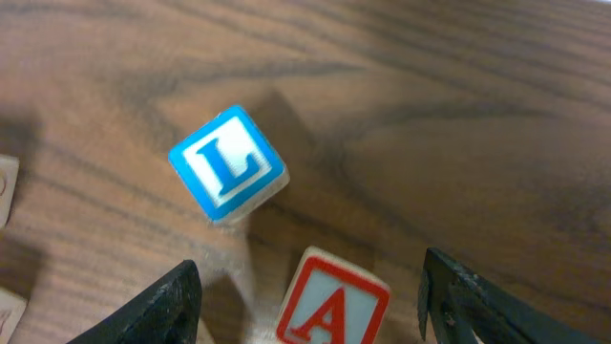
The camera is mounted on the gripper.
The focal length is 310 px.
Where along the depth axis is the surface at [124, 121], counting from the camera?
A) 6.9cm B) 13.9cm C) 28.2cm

B

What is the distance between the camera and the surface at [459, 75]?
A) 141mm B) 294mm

A

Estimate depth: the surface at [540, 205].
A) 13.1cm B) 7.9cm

A

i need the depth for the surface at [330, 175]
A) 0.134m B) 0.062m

A

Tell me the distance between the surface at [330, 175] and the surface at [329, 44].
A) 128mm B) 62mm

B

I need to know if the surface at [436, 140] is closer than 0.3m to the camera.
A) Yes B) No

A

